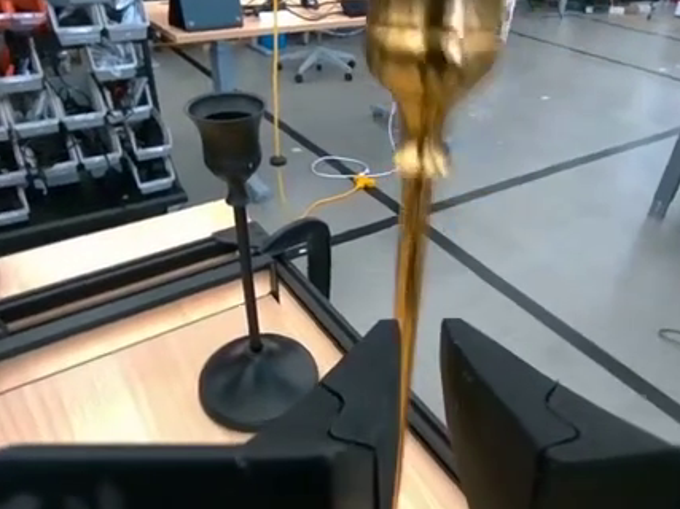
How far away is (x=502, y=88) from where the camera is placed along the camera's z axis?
3.83 m

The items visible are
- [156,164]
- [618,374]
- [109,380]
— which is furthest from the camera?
[156,164]

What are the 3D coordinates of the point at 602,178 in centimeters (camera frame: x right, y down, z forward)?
(143.0, -41.1, 270.9)

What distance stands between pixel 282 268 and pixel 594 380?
1.36 m

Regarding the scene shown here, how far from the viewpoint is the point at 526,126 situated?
324.1 cm

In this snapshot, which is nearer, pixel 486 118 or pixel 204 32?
pixel 204 32

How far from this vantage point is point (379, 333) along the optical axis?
9.6 cm

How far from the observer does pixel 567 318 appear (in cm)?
181.1

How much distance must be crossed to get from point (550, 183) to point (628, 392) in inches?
54.33

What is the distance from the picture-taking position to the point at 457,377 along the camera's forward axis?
8.9cm

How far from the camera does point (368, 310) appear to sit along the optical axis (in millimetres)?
1814

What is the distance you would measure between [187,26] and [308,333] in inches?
67.30

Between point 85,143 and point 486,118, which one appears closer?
point 85,143

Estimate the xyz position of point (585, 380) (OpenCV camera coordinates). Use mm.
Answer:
(774, 399, 1578)

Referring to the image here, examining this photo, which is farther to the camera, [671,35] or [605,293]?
[671,35]

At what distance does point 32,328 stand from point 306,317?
26.9 cm

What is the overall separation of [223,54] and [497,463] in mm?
2481

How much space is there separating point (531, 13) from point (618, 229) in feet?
13.92

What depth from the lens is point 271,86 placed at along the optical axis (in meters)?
3.58

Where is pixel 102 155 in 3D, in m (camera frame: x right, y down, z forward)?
(-0.911, -0.385, 2.030)

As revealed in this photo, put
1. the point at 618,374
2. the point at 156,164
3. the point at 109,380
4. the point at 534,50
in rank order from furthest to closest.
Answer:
the point at 534,50 > the point at 156,164 > the point at 618,374 > the point at 109,380

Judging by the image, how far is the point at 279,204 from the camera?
94.58 inches

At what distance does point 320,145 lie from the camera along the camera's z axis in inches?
114.60
